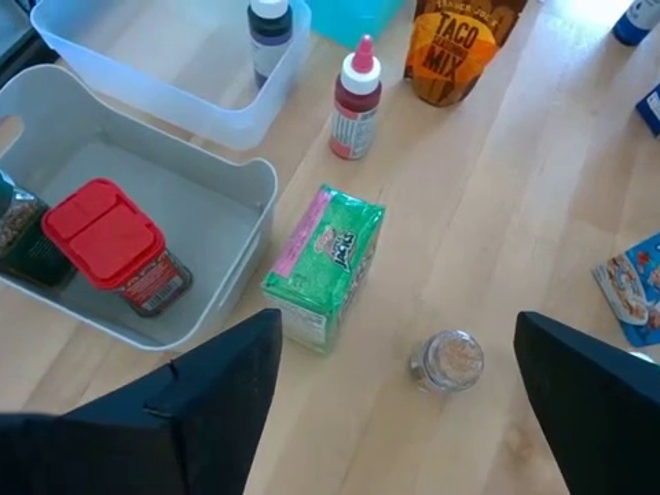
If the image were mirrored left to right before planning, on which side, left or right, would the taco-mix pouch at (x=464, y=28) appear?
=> Left.
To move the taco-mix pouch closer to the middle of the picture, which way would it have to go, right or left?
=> Left.
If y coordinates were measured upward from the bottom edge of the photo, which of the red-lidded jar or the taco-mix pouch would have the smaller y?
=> The red-lidded jar.
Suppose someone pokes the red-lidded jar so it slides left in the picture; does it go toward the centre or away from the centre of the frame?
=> Away from the centre.
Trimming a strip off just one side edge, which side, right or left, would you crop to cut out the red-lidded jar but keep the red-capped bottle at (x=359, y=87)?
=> Left.
